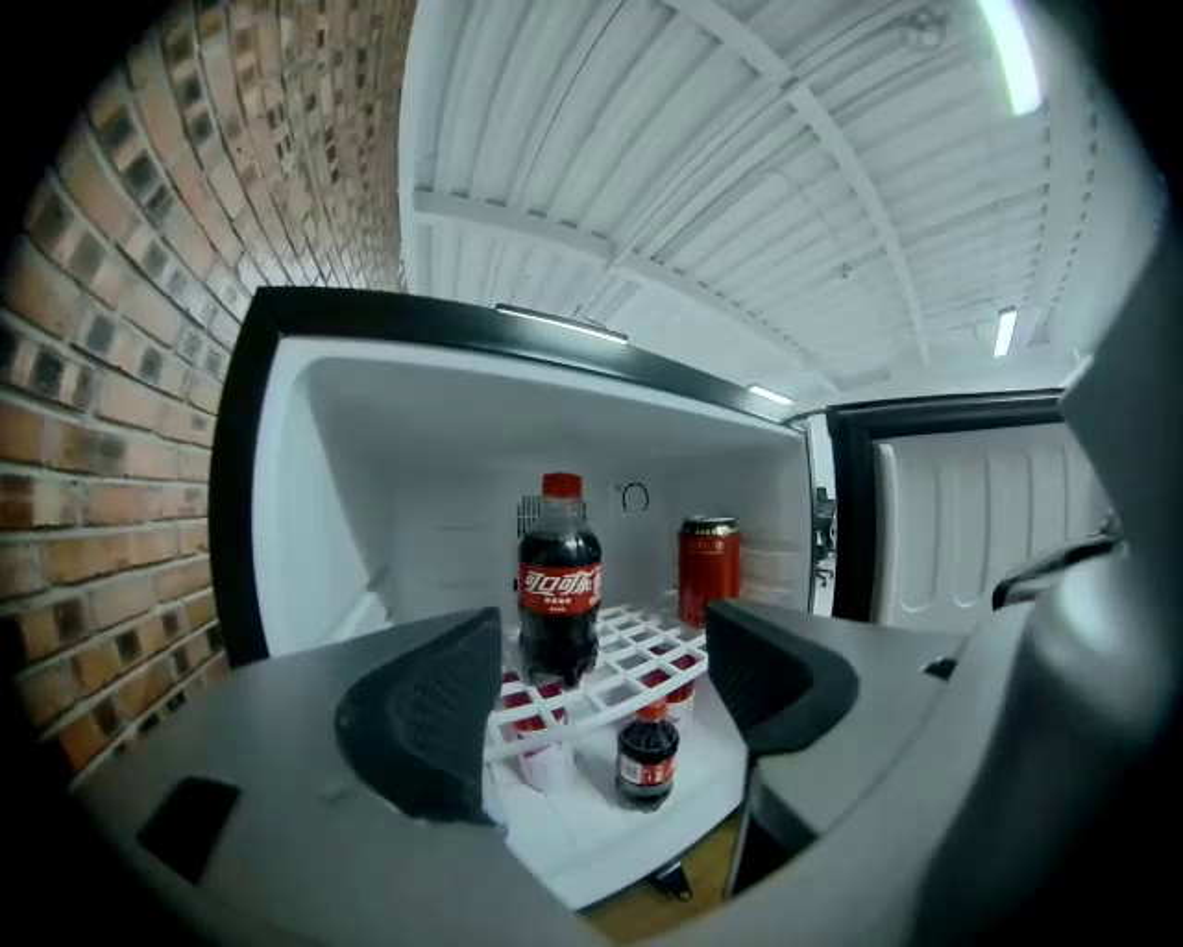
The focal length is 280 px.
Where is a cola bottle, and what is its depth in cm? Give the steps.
Pixel: (561, 550)
Edge pixels: (518, 580), (599, 580)
Size in pixels = 599 − 518 = 81 px
Real size ≈ 5.5 cm
Distance = focal length × real size ÷ size in pixels = 280 × 5.5 ÷ 81 = 19.0 cm
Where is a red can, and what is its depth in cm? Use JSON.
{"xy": [708, 541], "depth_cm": 25.0}
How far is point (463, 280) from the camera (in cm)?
178.5
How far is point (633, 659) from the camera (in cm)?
22.4
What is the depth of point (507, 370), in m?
0.102
